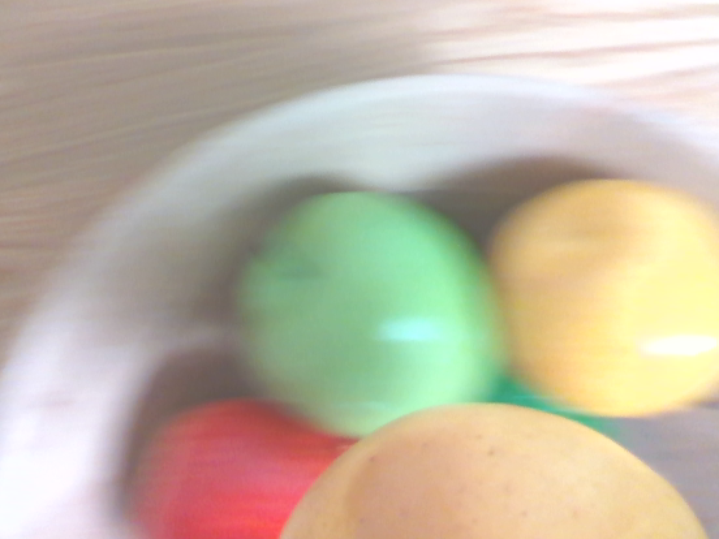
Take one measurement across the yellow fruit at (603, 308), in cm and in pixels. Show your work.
Real size ≈ 6.9 cm
Edge pixels: (603, 181), (603, 414)
Size in pixels = 414 − 181 = 233 px
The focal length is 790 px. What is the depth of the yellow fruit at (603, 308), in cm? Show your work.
Depth = focal length × real size / size in pixels = 790 × 6.9 / 233 = 23.4 cm
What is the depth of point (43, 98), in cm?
38.1
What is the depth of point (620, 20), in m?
0.36
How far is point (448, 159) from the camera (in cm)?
27.3
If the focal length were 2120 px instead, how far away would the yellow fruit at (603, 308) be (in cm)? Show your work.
Depth = focal length × real size / size in pixels = 2120 × 6.9 / 233 = 62.8 cm
